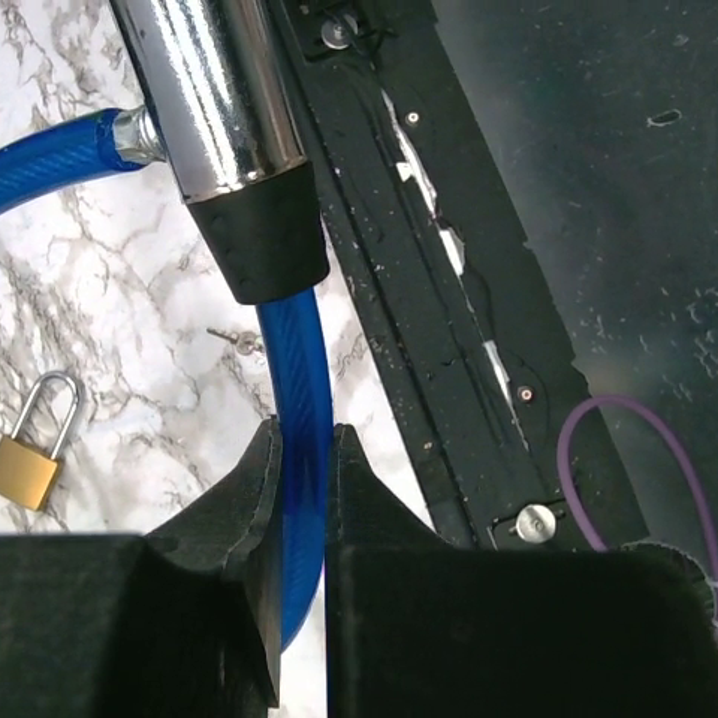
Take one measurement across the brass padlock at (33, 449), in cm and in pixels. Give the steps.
Actual size ≈ 11.2 cm
Edge pixels: (9, 498), (69, 378)
Size in pixels = √((69 − 9)² + (498 − 378)²) = 134 px
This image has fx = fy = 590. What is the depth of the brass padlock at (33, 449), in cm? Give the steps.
Distance from the camera = focal length × actual size / size in pixels = 590 × 11.2 / 134 = 49.3 cm
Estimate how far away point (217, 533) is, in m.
0.081
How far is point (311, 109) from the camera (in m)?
0.493
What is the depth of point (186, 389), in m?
0.491
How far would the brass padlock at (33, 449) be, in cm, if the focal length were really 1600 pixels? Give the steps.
Distance from the camera = focal length × actual size / size in pixels = 1600 × 11.2 / 134 = 133.7 cm
